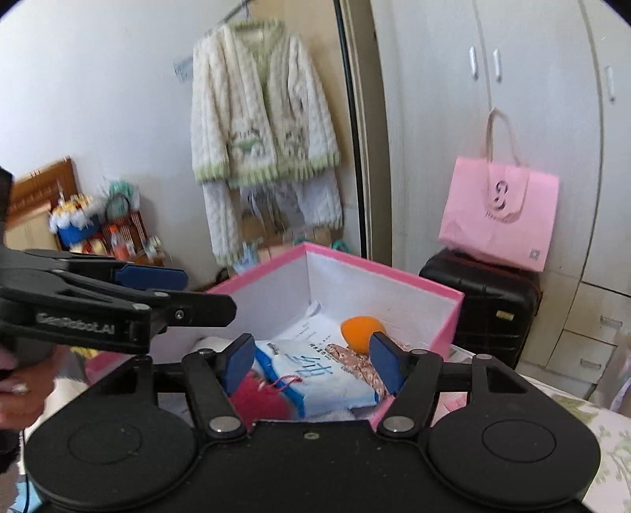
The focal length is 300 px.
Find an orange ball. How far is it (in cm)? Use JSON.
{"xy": [358, 330], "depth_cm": 31.2}
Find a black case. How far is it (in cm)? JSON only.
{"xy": [503, 298], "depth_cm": 62.3}
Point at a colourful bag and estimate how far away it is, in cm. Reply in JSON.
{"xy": [500, 209], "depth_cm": 63.7}
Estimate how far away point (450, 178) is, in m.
0.800
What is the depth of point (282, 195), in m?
1.457
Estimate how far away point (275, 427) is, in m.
0.056
